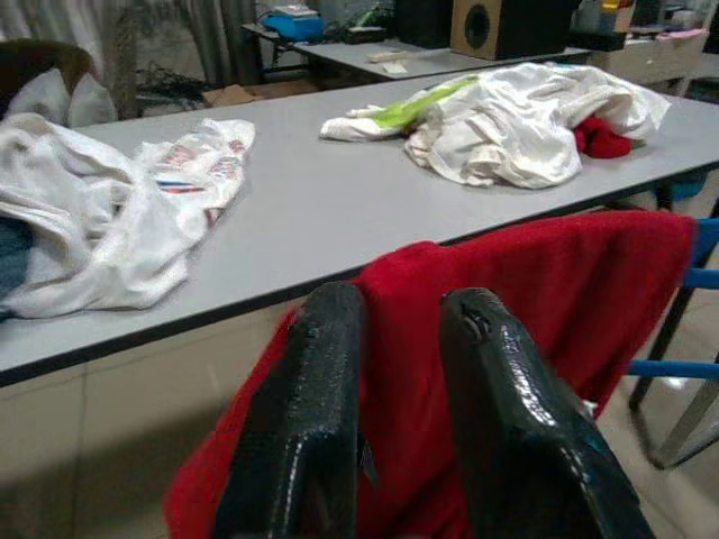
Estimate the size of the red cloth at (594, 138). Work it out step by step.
True size ≈ 7.4 cm
Edges: (578, 126), (618, 156)
Apparent size = √((618 - 578)² + (156 - 126)²) = 50 px
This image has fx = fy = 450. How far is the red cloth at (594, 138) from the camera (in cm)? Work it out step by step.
Distance from the camera = focal length × true size / apparent size = 450 × 7.4 / 50 = 66.6 cm
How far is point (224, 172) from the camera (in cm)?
55.1
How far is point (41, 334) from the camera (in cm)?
34.9
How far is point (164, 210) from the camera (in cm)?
43.5
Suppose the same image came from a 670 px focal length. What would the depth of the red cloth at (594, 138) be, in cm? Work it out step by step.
Distance from the camera = focal length × true size / apparent size = 670 × 7.4 / 50 = 99.2 cm
